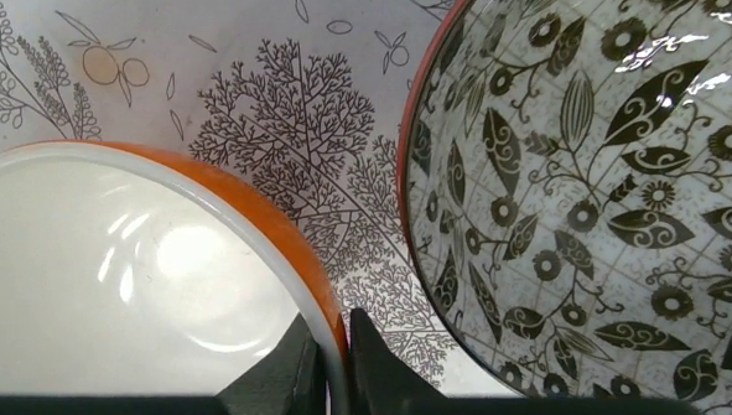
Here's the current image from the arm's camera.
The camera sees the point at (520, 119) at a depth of 14.9 centimetres.
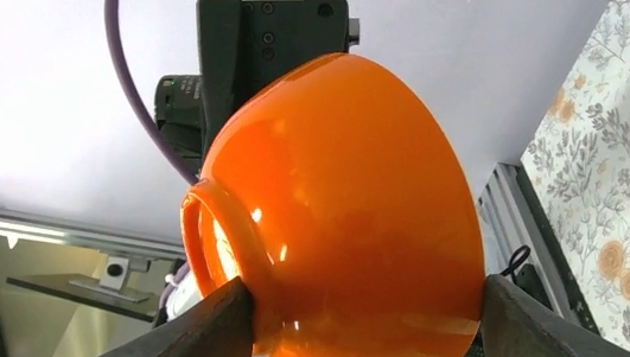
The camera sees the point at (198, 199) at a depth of 15.3 centimetres.
